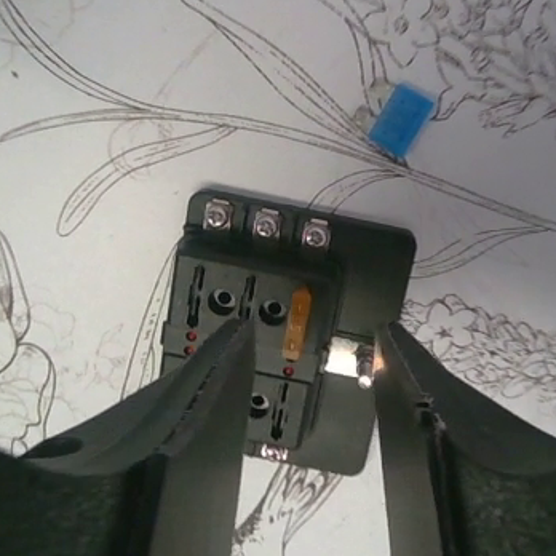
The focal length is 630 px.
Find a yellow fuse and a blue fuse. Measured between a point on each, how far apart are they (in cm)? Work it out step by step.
Yellow fuse: pixel (302, 296), depth ≈ 17.3 cm
Blue fuse: pixel (408, 111), depth ≈ 18.2 cm
Gap in the image plane ≈ 6.1 cm
Depth gap = 18.2 - 17.3 = 0.9 cm
Distance = √(gap in the image plane² + depth gap²) = √(6.1² + 0.9²) = 6.2 cm
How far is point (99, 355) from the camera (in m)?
0.21
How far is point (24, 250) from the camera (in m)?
0.20
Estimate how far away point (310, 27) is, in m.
0.18
